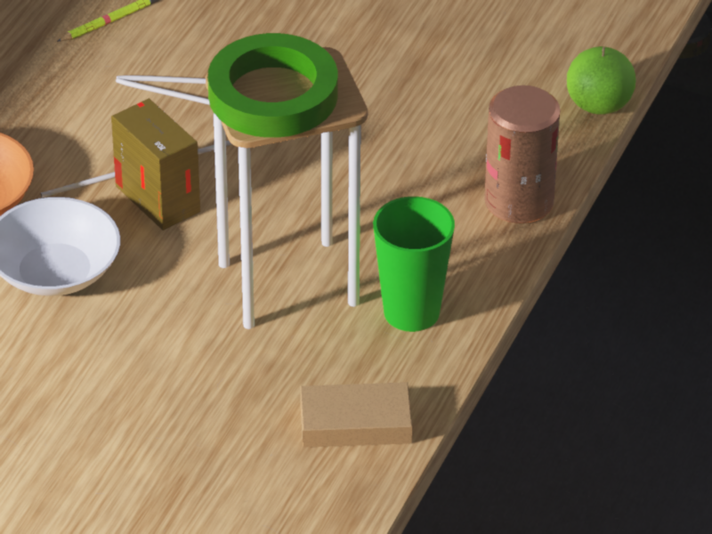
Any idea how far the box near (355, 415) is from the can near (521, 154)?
They're about 0.32 m apart.
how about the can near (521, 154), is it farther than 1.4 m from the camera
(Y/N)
Y.
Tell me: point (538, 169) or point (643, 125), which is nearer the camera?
Looks like point (538, 169).
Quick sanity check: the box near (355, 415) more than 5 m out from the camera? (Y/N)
N.
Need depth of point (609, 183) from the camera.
4.10 m or so.
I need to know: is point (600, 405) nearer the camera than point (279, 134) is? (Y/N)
N.
